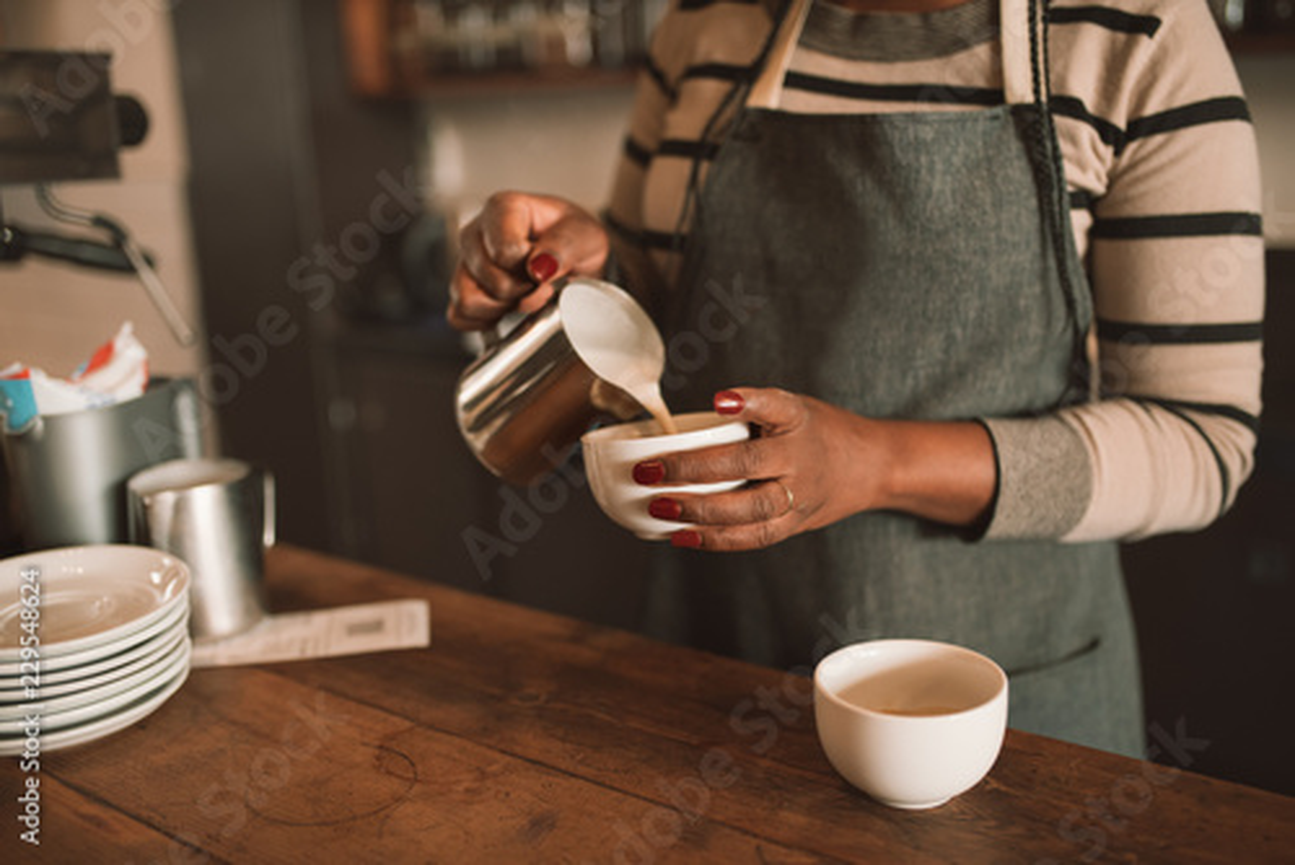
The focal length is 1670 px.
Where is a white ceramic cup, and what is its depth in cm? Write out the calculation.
Location: (910, 718)
Edge pixels: (814, 705), (1003, 731)
Size in the image = √((1003 − 814)² + (731 − 705)²) = 191 px
Physical size ≈ 9.3 cm
Depth = focal length × physical size / size in the image = 1670 × 9.3 / 191 = 81.3 cm
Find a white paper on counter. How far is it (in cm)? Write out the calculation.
Location: (322, 635)
Edge pixels: (192, 653), (431, 620)
Size in the image = √((431 − 192)² + (653 − 620)²) = 241 px
Physical size ≈ 14.8 cm
Depth = focal length × physical size / size in the image = 1670 × 14.8 / 241 = 102.6 cm
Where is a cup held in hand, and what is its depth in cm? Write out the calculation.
Location: (646, 446)
Edge pixels: (594, 493), (744, 423)
Size in the image = √((744 − 594)² + (493 − 423)²) = 166 px
Physical size ≈ 8.9 cm
Depth = focal length × physical size / size in the image = 1670 × 8.9 / 166 = 89.5 cm
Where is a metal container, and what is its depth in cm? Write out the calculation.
Location: (540, 392)
Edge pixels: (480, 459), (625, 293)
Size in the image = √((625 − 480)² + (459 − 293)²) = 220 px
Physical size ≈ 13.3 cm
Depth = focal length × physical size / size in the image = 1670 × 13.3 / 220 = 101.0 cm
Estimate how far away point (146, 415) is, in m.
1.037
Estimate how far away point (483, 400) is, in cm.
102.9
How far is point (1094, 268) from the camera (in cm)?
105.3
